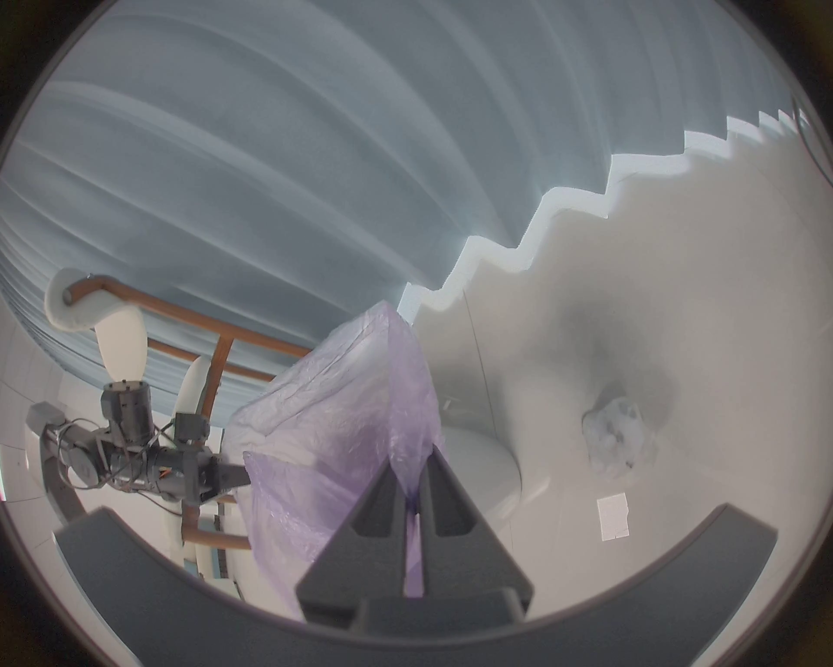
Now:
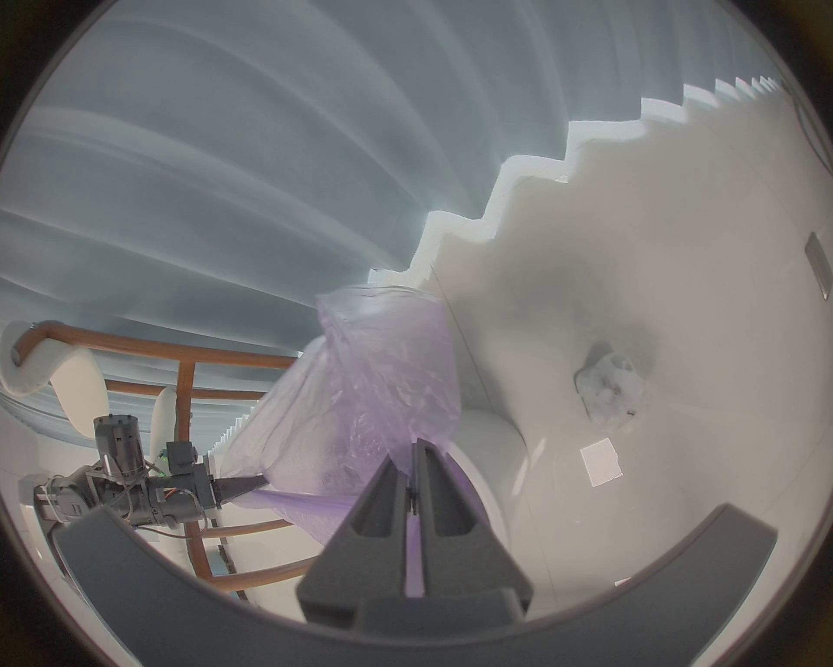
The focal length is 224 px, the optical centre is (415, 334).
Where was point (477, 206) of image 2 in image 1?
[512, 237]
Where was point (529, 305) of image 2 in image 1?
[550, 339]
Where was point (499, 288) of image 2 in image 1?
[523, 318]
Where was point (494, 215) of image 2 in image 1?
[531, 245]
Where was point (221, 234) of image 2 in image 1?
[275, 234]
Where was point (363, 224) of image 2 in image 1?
[402, 241]
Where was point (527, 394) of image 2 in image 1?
[533, 428]
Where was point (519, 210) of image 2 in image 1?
[555, 243]
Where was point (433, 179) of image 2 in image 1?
[471, 206]
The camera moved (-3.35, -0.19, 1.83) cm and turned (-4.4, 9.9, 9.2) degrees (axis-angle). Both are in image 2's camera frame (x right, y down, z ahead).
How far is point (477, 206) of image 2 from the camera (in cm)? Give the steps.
Match in image 1: (512, 237)
Lens distortion: too large to triangulate
Depth: about 40.7 cm
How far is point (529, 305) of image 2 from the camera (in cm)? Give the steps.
Match in image 1: (550, 339)
Lens distortion: too large to triangulate
Depth: about 34.9 cm
